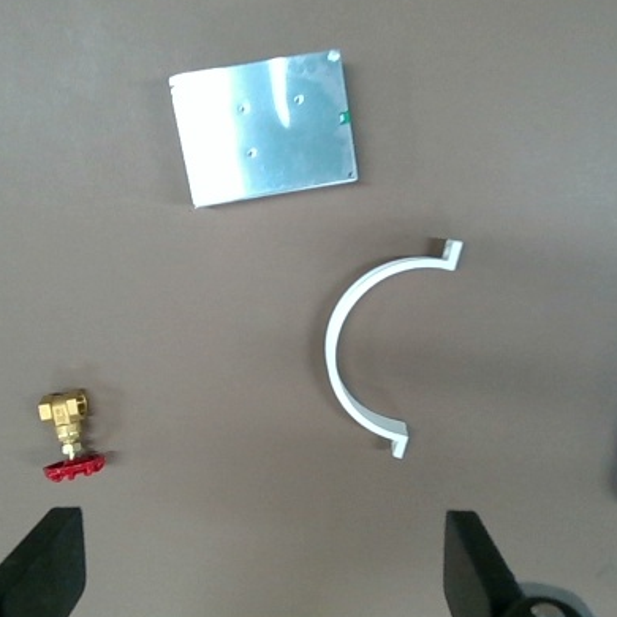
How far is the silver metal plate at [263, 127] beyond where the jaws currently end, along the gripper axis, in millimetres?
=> 322
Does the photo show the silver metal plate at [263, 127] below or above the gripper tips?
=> above
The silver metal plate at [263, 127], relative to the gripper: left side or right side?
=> left
